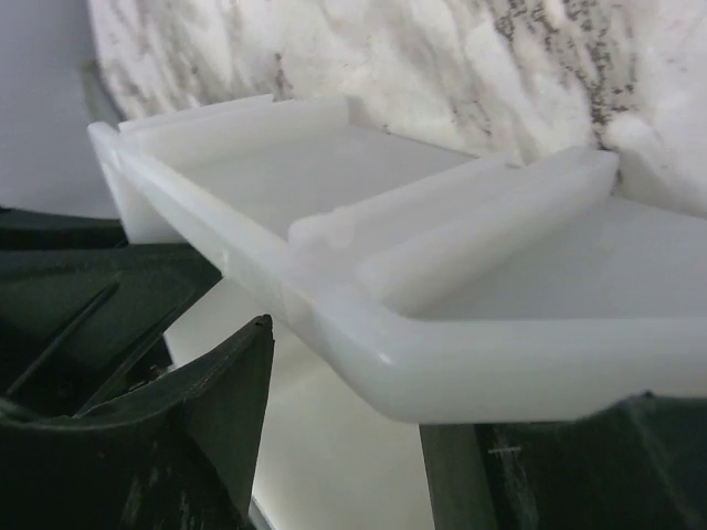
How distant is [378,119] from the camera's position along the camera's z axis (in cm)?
14.7

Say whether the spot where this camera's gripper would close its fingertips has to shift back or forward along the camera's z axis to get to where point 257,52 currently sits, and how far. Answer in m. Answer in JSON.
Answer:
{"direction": "forward", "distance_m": 0.038}

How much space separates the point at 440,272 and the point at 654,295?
0.033 meters

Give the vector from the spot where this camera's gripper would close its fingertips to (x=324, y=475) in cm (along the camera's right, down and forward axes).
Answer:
(-0.6, 5.6, 0.8)

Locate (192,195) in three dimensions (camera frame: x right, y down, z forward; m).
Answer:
(-0.035, -0.016, 0.093)

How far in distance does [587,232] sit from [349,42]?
102 millimetres

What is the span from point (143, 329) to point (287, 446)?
0.069m

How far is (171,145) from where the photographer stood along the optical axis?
117mm

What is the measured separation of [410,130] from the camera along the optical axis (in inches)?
5.42

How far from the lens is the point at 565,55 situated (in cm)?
9.4

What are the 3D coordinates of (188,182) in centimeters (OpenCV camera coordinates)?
(-3.8, -1.9, 9.7)

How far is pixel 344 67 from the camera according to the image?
5.90 inches

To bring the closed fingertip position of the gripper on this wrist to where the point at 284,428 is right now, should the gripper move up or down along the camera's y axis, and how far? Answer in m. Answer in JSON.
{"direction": "down", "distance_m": 0.043}

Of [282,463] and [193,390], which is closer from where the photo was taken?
[193,390]

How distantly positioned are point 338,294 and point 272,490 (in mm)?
119

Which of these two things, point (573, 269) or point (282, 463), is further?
point (282, 463)

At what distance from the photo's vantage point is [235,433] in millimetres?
103

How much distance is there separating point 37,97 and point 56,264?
1.457ft

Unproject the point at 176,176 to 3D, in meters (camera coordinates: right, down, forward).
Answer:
(-0.042, -0.021, 0.100)

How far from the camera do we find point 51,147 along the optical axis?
0.517 meters

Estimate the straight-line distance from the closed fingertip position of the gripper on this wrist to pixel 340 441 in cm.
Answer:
5.1

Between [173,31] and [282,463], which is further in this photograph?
[173,31]

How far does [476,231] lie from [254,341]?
0.073 meters

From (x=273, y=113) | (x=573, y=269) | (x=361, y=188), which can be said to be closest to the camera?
(x=573, y=269)

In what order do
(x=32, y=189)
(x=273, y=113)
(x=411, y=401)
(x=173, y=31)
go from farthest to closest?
(x=32, y=189)
(x=173, y=31)
(x=273, y=113)
(x=411, y=401)

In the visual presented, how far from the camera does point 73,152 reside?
542mm

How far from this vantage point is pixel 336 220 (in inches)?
3.09
